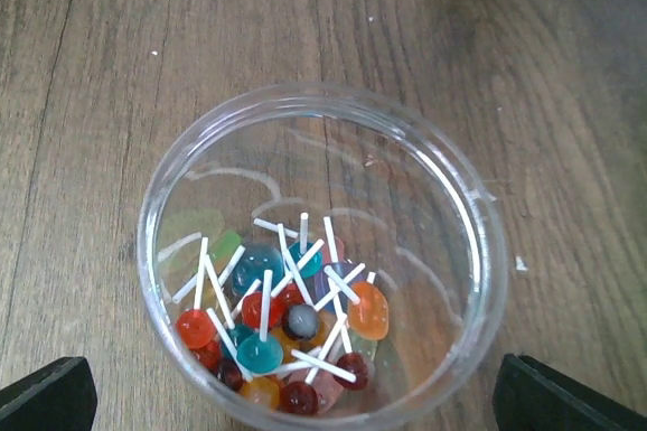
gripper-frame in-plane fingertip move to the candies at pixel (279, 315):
left by 0.5 centimeters / down by 2.6 centimeters
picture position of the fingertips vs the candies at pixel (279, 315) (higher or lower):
lower
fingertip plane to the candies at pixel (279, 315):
5.9 centimeters
